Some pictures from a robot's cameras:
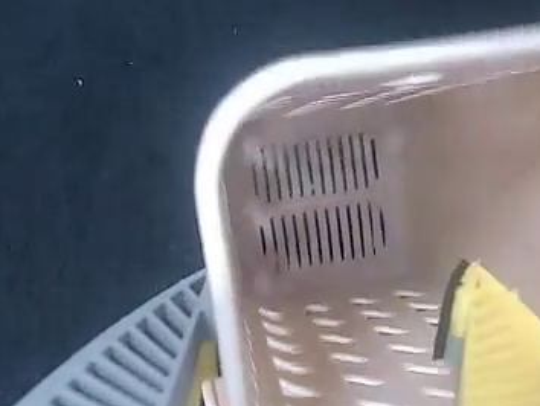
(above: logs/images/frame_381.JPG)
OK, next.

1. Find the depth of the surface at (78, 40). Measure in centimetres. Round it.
25 centimetres
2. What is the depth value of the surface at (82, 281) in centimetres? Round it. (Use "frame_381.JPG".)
26 centimetres
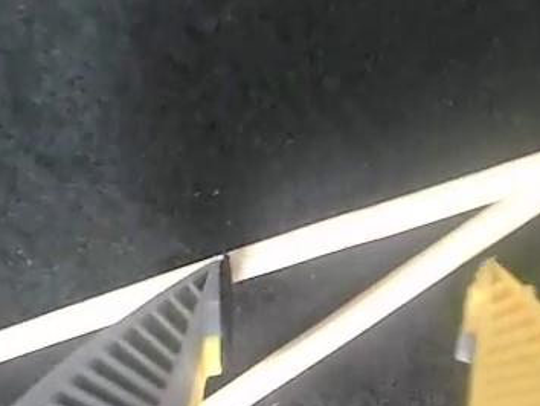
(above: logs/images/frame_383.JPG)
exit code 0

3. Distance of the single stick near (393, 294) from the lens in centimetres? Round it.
13 centimetres
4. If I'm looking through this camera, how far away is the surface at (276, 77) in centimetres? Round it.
12 centimetres
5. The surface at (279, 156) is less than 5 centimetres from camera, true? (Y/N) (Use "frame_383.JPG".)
N
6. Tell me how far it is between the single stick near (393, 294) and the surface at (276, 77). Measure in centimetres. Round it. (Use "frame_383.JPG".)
5 centimetres
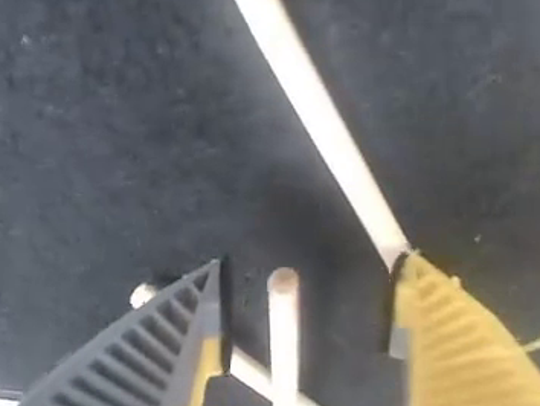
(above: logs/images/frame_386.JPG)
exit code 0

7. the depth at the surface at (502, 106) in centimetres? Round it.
11 centimetres
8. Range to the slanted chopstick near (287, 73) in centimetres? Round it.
11 centimetres
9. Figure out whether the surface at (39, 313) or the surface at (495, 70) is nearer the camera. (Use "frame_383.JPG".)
the surface at (495, 70)
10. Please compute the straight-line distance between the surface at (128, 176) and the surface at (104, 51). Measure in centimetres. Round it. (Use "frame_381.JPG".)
5 centimetres
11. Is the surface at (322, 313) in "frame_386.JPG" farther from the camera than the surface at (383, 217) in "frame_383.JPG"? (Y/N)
Y
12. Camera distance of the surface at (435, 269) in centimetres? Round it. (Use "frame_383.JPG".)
13 centimetres
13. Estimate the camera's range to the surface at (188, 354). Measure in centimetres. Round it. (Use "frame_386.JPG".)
10 centimetres
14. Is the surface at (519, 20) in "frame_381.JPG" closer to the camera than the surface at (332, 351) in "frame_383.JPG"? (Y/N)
N
